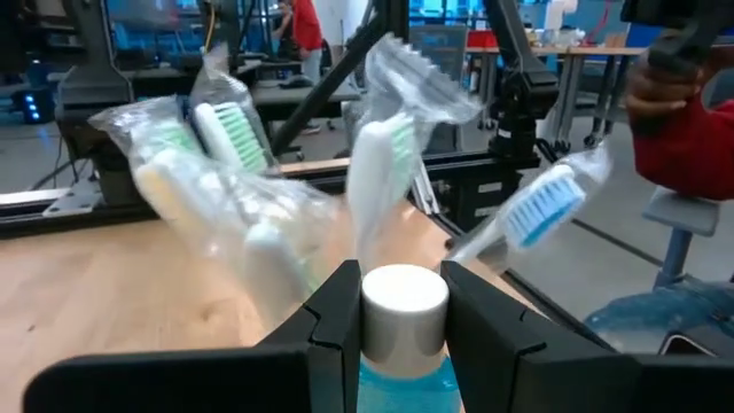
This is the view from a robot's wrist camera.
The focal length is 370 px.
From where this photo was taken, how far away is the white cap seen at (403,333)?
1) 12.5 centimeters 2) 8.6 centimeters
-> 2)
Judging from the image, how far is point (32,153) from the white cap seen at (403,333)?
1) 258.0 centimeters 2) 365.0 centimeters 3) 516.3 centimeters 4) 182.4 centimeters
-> 3)
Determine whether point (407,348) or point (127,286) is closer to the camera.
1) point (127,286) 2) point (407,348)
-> 2)
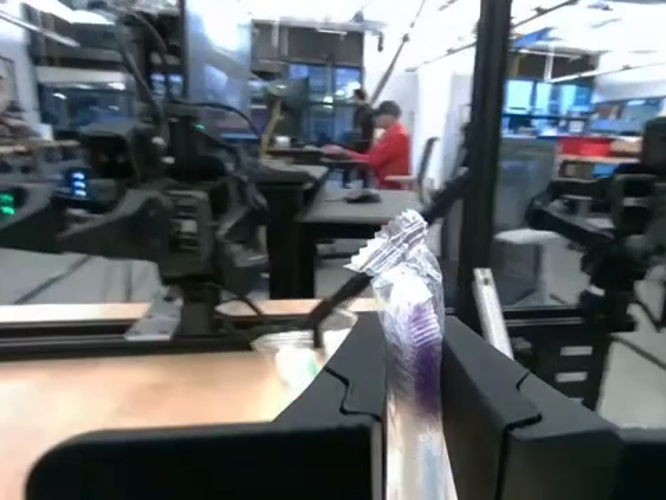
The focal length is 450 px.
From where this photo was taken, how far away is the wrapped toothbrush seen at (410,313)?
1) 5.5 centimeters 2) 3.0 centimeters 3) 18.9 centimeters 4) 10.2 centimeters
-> 4)
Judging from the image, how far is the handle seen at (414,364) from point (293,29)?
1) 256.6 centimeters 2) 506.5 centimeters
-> 2)
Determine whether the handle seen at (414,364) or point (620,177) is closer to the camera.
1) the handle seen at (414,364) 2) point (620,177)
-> 1)
